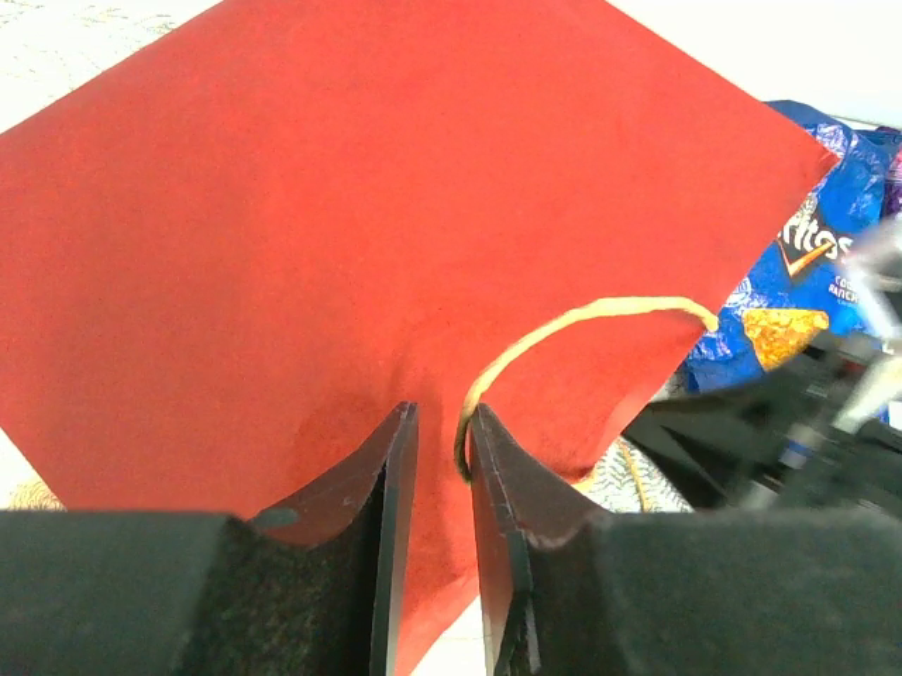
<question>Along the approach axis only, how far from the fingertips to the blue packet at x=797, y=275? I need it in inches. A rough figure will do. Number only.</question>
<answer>9</answer>
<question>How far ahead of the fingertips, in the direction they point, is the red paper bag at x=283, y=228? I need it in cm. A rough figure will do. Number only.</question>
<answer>8</answer>
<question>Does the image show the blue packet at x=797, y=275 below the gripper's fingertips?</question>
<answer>no</answer>
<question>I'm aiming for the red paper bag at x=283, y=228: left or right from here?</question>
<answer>left</answer>
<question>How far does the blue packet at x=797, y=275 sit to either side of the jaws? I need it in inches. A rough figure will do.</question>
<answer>10 to the right</answer>
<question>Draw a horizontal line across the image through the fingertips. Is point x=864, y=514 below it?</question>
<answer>yes</answer>
